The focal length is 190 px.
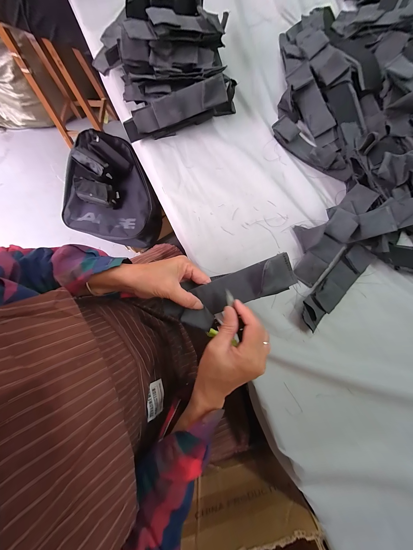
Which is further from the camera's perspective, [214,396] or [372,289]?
[372,289]

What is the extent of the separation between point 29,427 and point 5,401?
2.6 cm

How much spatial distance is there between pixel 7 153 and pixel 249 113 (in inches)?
68.02

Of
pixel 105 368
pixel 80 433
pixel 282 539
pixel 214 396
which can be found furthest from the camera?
pixel 282 539

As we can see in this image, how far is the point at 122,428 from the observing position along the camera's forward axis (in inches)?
8.12

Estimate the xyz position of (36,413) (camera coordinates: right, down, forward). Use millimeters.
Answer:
(-129, 105, 147)

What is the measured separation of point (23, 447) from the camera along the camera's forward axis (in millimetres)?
136

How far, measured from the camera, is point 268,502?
0.335 meters

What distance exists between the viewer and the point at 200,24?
0.382 meters

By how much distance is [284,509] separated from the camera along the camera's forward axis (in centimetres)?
31.6

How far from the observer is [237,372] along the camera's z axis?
0.220 m

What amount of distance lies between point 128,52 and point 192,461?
707 mm

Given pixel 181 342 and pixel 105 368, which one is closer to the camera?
pixel 105 368

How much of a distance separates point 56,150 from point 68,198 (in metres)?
0.755

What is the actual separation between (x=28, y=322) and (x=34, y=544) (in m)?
0.152

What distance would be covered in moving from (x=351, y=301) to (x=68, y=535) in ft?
1.532

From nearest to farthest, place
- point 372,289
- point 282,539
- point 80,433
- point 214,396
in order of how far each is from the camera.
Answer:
point 80,433 → point 214,396 → point 282,539 → point 372,289

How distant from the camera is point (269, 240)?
38.8 cm

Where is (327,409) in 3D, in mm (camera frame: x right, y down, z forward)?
(203, 226, 326)

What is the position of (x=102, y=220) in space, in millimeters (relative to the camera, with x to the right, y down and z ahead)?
(-425, -224, 794)

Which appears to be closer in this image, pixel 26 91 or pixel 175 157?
pixel 175 157

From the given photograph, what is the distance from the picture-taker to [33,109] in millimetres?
1156

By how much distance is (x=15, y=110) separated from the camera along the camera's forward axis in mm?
1190
